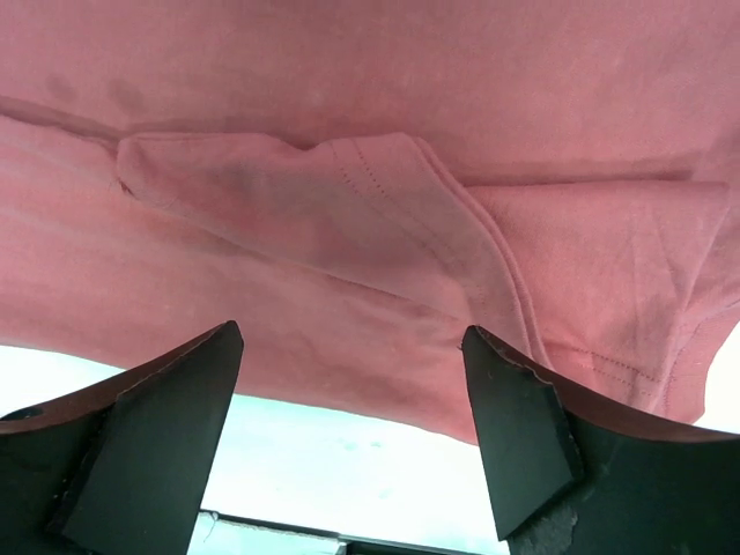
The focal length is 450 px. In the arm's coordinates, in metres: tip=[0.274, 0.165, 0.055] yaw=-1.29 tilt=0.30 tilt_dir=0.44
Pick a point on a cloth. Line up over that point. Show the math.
Cloth: pixel (189, 187)
Going straight down, the gripper lands at: (358, 283)
Gap right in the picture: about -0.059 m
Gap up in the picture: about 0.037 m
Picture right, in the arm's axes = (cos(yaw), sin(yaw)) = (cos(-1.29), sin(-1.29)) = (0.277, -0.961)
Picture up, in the arm's axes = (-sin(yaw), cos(yaw)) = (0.961, 0.277)
Move = gap right * picture right + gap up * picture up = -0.059 * (0.277, -0.961) + 0.037 * (0.961, 0.277) = (0.019, 0.067) m
Goal = tip + move = (0.274, 0.165) + (0.019, 0.067) = (0.293, 0.232) m
Distance to move = sqrt(0.019^2 + 0.067^2) = 0.070 m
Already lined up (within 0.02 m)? 0.070 >= 0.02, so no
